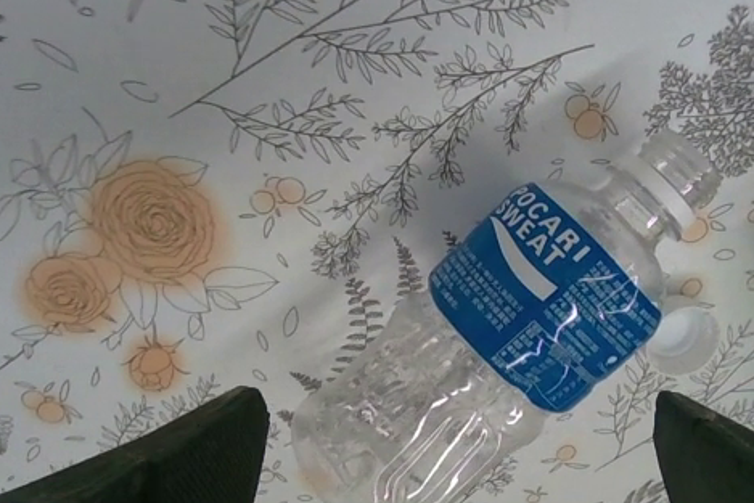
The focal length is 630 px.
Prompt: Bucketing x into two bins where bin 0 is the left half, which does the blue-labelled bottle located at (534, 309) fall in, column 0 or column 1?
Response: Column 1.

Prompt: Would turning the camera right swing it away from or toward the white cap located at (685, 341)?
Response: Toward.

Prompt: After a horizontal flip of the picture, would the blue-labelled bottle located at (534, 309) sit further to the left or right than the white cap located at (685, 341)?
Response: Right.

